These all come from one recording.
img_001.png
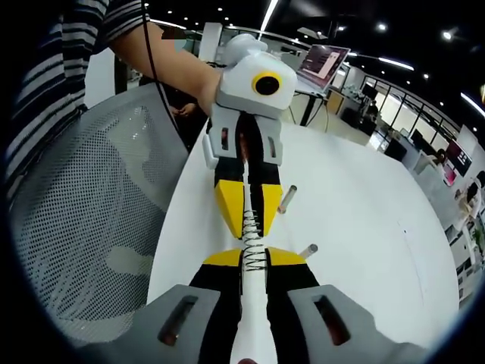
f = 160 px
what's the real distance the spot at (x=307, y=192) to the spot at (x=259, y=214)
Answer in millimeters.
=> ~214 millimeters
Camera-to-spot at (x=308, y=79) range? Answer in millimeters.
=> ~615 millimeters
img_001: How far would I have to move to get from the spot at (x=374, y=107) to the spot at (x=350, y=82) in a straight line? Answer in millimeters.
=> ~1424 millimeters
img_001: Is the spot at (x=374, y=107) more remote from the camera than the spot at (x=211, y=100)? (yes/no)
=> yes
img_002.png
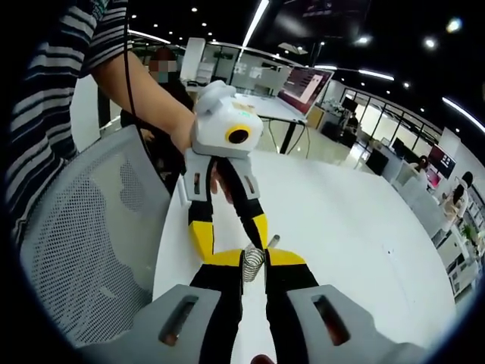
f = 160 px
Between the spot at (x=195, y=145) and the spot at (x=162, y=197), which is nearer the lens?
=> the spot at (x=195, y=145)
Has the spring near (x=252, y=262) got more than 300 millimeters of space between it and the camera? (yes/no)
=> no
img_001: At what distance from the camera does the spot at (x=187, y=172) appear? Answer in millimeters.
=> ~296 millimeters
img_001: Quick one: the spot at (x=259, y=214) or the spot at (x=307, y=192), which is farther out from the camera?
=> the spot at (x=307, y=192)
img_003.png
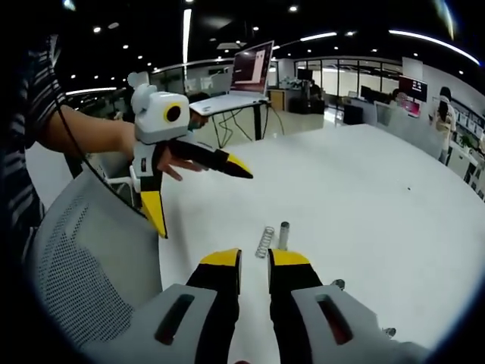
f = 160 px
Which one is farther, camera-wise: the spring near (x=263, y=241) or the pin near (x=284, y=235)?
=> the spring
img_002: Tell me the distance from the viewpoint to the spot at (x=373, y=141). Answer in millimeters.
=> ~4124 millimeters
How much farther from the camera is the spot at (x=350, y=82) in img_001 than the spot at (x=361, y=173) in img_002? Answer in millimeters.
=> 3400 millimeters
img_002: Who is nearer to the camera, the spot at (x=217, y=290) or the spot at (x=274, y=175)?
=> the spot at (x=217, y=290)
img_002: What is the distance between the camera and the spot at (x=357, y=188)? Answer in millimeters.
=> ~592 millimeters
